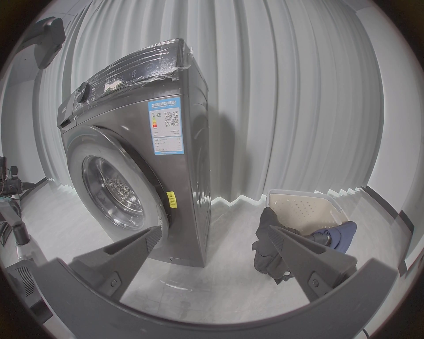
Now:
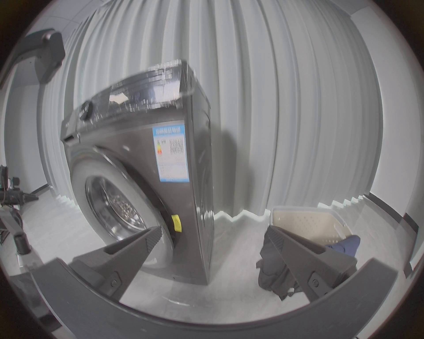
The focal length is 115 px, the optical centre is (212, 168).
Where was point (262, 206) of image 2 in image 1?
[259, 190]
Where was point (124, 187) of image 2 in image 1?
[120, 163]
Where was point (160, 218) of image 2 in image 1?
[155, 195]
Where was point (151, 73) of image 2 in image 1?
[148, 50]
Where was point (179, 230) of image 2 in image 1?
[174, 206]
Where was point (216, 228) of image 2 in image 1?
[213, 212]
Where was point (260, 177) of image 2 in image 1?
[257, 162]
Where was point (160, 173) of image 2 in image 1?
[155, 146]
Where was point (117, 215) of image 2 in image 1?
[114, 198]
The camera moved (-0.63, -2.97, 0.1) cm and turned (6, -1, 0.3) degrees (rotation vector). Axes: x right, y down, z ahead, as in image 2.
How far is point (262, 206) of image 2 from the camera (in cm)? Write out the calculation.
Match in image 1: (259, 190)
Lens distortion: too large to triangulate
Depth by eye ≈ 86.5 cm
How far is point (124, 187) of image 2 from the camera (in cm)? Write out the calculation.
Match in image 1: (120, 163)
Lens distortion: too large to triangulate
Depth by eye ≈ 21.4 cm
